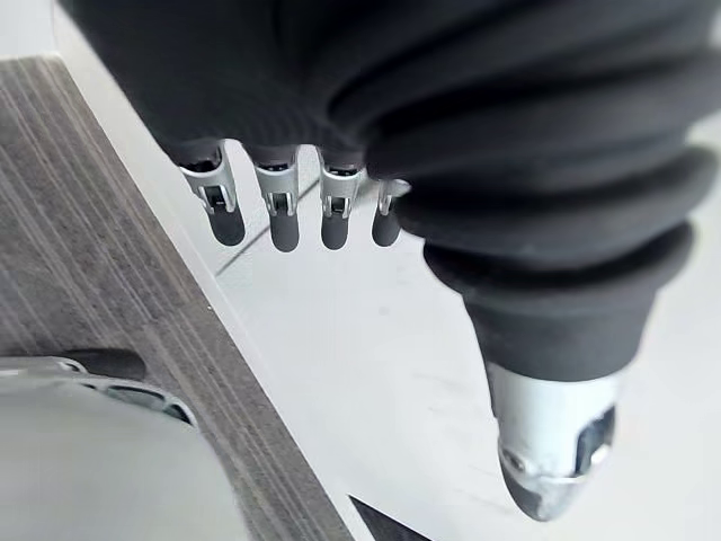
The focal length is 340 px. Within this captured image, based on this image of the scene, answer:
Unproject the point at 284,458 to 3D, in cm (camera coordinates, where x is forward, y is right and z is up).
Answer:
(59.8, -15.0, -31.4)

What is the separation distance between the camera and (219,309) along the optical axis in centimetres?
54.7

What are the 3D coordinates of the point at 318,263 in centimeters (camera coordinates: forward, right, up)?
(30.5, -4.6, 1.4)

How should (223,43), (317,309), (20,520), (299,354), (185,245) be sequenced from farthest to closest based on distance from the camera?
(185,245) > (299,354) > (317,309) > (20,520) > (223,43)

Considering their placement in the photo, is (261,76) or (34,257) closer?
(261,76)

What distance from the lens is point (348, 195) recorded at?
6.47 inches

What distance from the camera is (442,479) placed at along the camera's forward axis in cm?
35.6

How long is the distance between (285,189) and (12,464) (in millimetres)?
174

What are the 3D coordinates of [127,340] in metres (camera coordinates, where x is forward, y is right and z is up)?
(0.498, -0.353, -0.091)

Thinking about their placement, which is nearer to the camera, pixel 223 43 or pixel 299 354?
pixel 223 43

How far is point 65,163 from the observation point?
48.5cm

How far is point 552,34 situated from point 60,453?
0.793ft

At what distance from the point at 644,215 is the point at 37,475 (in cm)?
23.7

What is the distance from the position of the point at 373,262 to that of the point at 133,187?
0.475m

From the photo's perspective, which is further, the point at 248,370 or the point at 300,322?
the point at 248,370

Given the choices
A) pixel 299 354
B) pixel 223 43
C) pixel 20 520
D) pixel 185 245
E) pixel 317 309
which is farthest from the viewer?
pixel 185 245

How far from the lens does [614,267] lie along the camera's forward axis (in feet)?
0.159

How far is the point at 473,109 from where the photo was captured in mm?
46

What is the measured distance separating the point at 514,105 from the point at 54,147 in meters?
0.658

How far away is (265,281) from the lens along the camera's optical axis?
0.389 meters

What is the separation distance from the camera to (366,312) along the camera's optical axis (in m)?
0.294

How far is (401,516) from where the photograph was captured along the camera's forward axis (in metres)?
0.472

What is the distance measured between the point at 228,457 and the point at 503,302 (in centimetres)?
62.1
